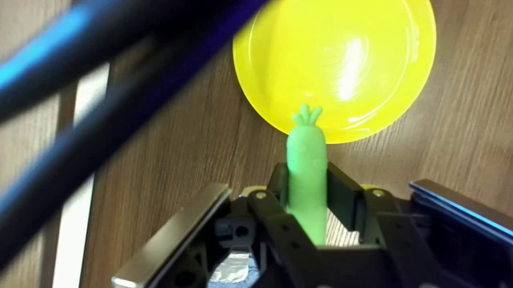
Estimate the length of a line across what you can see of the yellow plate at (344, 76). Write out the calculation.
True size ≈ 18.0 cm
Edges: (235, 72), (430, 72)
Size in the image = 430 - 235 = 195 px
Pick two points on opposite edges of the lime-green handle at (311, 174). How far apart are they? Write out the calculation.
True size ≈ 2.0 cm
Edges: (289, 174), (326, 175)
Size in the image = √((326 - 289)² + (175 - 174)²) = 37 px
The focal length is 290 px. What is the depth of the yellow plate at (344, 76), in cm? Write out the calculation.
Depth = focal length × true size / size in the image = 290 × 18.0 / 195 = 26.8 cm
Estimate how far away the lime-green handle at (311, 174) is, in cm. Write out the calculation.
Depth = focal length × true size / size in the image = 290 × 2.0 / 37 = 15.7 cm
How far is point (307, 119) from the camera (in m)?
0.155
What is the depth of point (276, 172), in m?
0.154
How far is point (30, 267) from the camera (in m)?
0.354
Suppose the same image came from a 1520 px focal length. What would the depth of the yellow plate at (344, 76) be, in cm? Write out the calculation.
Depth = focal length × true size / size in the image = 1520 × 18.0 / 195 = 140.3 cm
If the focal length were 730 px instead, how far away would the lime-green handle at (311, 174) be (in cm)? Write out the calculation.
Depth = focal length × true size / size in the image = 730 × 2.0 / 37 = 39.5 cm
